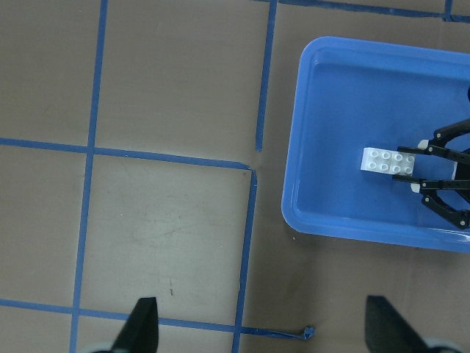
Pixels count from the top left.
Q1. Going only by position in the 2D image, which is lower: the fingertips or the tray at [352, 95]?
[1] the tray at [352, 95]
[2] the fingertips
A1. 2

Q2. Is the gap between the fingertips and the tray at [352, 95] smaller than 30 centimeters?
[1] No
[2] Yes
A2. 1

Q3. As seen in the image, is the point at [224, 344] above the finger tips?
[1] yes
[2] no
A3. 2

